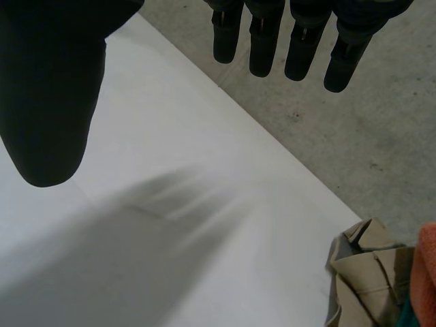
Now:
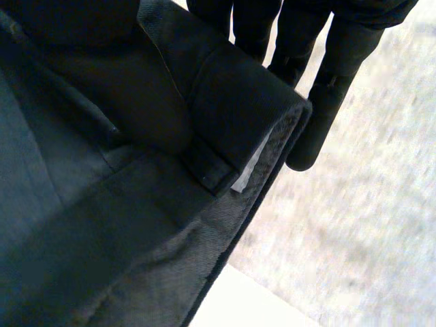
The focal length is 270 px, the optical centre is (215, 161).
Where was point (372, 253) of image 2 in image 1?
[398, 145]
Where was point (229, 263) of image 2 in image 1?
[274, 135]
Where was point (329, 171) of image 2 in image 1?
[385, 67]
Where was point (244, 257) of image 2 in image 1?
[288, 132]
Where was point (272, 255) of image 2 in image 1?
[311, 134]
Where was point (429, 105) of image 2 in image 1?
out of view
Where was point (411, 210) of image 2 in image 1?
out of view
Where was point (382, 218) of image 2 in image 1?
[419, 116]
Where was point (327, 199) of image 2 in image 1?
[374, 92]
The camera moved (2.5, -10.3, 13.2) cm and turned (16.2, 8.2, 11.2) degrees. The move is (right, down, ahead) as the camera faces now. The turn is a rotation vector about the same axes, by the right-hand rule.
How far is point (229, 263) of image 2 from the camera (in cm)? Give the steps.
Same point in image 1: (274, 135)
Lens distortion: small
Without the rotation = (274, 135) rotated by (-16.2, -8.2, -11.2) degrees = (236, 204)
Disparity in y = 204 - 263 = -59 px
Pixels from centre = 204 - 161 = 43 px
Depth = (focal length × move down - pixels from centre × move ahead) / disparity = (270 × (-10.3) - 43 × 13.2) / (-59) = (-2781 - 567.6) / (-59) = -3348.6 / (-59) = 56.8 cm
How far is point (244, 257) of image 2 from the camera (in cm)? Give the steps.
Same point in image 1: (288, 132)
Lens distortion: small
Without the rotation = (288, 132) rotated by (-16.2, -8.2, -11.2) degrees = (249, 199)
Disparity in y = 199 - 257 = -58 px
Pixels from centre = 199 - 161 = 38 px
Depth = (focal length × move down - pixels from centre × move ahead) / disparity = (270 × (-10.3) - 38 × 13.2) / (-58) = (-2781 - 501.6) / (-58) = -3282.6 / (-58) = 56.6 cm
